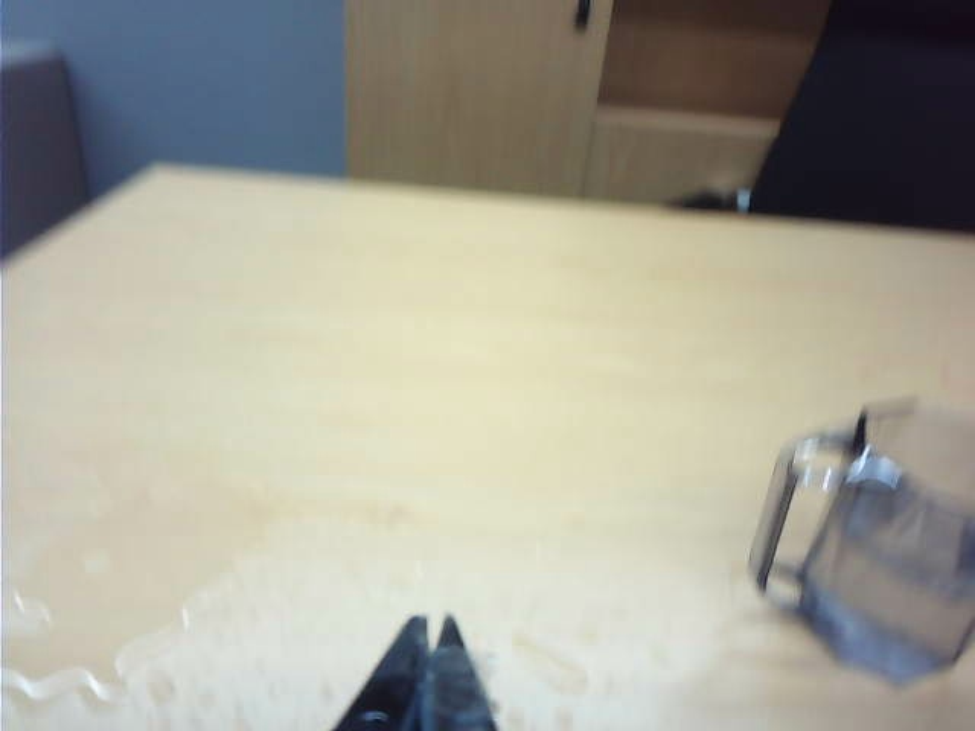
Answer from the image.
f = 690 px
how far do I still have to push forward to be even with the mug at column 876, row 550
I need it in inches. 5.6 in or so.
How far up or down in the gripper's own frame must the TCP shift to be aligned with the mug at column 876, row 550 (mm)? The gripper should go 117 mm down.
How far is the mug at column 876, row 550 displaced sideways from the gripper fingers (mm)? Approximately 157 mm right.
